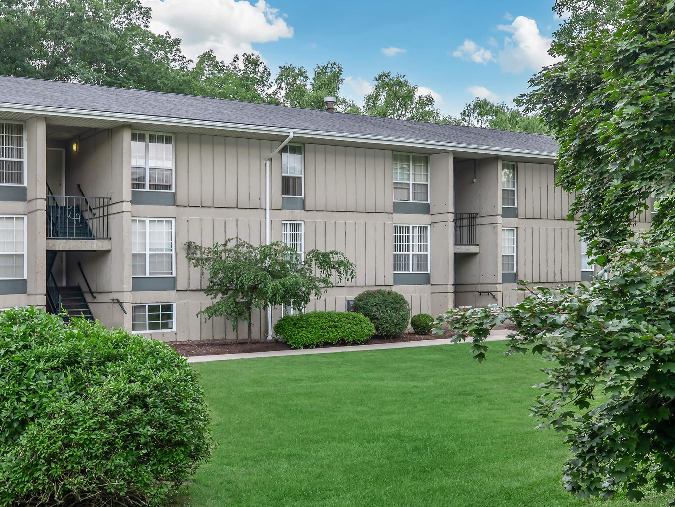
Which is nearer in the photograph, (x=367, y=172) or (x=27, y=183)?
(x=27, y=183)

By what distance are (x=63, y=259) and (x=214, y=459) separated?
14740 mm

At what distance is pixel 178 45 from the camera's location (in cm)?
3903

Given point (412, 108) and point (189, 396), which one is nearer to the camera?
point (189, 396)

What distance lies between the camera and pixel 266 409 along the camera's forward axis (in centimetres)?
980

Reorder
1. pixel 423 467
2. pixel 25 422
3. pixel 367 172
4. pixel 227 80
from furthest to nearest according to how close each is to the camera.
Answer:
1. pixel 227 80
2. pixel 367 172
3. pixel 423 467
4. pixel 25 422

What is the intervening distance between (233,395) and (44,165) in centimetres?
900

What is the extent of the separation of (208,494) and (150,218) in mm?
12884

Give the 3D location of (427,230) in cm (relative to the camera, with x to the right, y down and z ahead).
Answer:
(296, -76, 2243)

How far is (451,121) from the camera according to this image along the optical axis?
48929mm

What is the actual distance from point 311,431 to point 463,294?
55.6ft

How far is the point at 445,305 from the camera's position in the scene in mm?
22079

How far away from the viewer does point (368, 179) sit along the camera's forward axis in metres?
21.3

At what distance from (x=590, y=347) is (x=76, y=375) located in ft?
12.7

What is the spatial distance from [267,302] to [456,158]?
10169mm

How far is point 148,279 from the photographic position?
18023mm

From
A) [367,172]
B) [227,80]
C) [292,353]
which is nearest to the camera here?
[292,353]

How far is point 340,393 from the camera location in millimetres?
10981

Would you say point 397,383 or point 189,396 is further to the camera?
point 397,383

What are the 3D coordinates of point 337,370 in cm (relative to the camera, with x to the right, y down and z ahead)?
(-1, 237, 1370)

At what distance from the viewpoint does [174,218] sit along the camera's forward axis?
18.3 m

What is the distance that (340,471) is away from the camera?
22.1 feet

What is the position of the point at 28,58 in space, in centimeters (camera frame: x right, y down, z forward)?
(-1525, -960, 3306)
